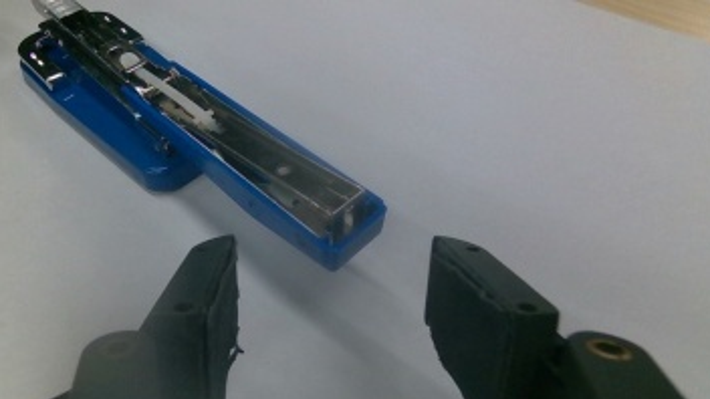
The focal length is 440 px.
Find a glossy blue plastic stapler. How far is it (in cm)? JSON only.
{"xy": [176, 134], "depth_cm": 15.5}
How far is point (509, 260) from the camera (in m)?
0.154
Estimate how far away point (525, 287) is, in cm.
7.5
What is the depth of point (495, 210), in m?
0.167
